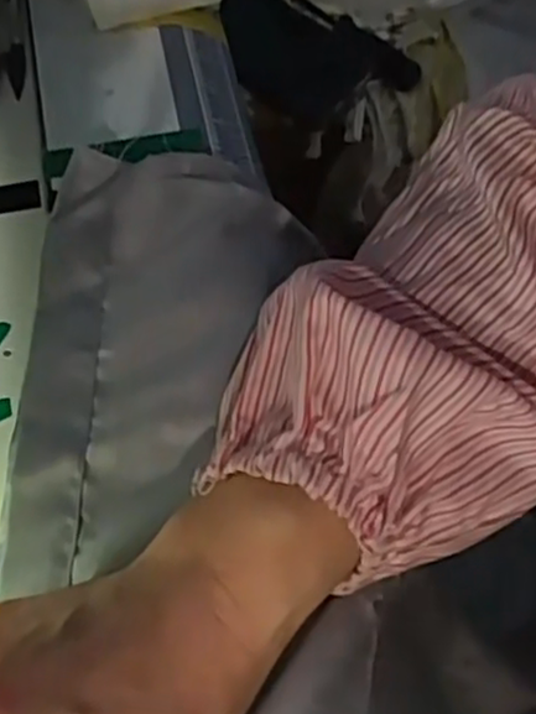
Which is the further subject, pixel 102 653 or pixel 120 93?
pixel 120 93

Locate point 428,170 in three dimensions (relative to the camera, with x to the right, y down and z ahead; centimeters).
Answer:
(6.0, -7.0, 32.0)

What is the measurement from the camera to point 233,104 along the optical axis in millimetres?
457

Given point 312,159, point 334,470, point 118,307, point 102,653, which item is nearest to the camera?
point 102,653

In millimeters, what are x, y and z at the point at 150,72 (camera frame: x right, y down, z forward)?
(-62, -149, 442)

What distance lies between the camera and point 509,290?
0.284m

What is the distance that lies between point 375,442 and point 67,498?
0.124 m

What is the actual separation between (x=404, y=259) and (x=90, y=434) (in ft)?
0.451

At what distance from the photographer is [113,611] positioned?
25.5cm

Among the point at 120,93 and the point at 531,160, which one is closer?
the point at 531,160

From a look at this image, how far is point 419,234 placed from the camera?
0.305 meters

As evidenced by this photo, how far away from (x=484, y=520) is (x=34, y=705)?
15.4 cm

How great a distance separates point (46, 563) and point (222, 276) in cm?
14.9

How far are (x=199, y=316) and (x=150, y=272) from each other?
0.101ft

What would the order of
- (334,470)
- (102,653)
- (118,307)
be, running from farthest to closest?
(118,307), (334,470), (102,653)

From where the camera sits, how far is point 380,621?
0.311 m

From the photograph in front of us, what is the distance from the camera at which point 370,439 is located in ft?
0.868

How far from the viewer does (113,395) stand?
1.106ft

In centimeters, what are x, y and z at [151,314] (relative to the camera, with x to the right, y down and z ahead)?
(-5.0, -1.8, 36.0)

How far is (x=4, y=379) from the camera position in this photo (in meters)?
0.349

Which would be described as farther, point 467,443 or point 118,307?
point 118,307

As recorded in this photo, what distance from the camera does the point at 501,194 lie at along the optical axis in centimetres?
28.4

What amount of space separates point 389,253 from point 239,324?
0.082m
